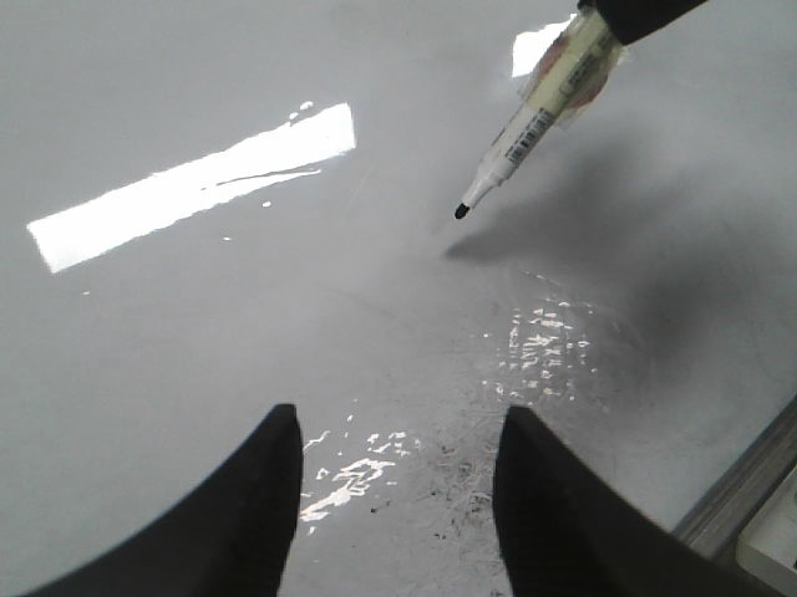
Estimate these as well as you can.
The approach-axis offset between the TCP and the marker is 6.2 inches.
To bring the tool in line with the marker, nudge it right.
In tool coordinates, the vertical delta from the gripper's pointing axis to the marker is 2.5 inches up.
